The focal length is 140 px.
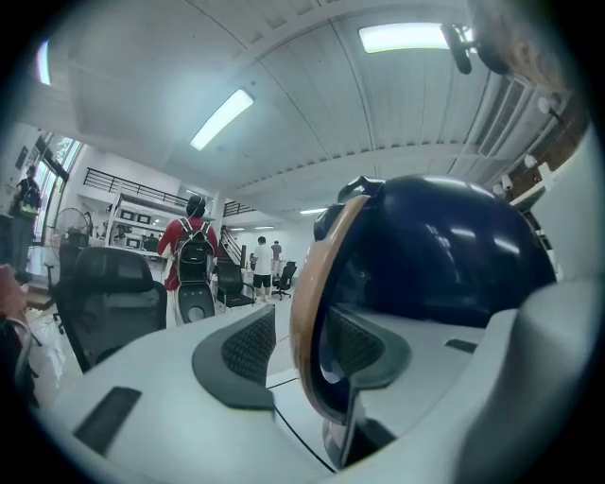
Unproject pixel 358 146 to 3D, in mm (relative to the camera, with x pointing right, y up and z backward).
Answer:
(877, 1374, -1863)

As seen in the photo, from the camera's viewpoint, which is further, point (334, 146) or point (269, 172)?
point (269, 172)

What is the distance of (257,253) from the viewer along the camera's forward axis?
335.8cm

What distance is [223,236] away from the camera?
237.38 inches

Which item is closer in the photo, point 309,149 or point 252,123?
point 252,123

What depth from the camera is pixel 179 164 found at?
2.240m

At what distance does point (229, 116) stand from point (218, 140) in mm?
938

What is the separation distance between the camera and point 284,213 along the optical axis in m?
4.994

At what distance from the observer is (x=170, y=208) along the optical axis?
2023 mm

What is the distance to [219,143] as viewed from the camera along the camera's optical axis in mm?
1844

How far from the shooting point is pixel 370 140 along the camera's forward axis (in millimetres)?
1693

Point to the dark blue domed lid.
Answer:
(445, 255)

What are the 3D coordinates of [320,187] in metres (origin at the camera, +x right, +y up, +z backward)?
(0.473, 1.177, -3.239)

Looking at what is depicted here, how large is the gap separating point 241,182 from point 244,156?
1.064 metres

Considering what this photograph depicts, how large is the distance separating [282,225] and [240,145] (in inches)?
143.83

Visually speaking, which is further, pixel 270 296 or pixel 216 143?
pixel 270 296

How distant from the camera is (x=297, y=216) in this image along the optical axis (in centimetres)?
508.0

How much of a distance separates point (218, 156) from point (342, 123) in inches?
83.50
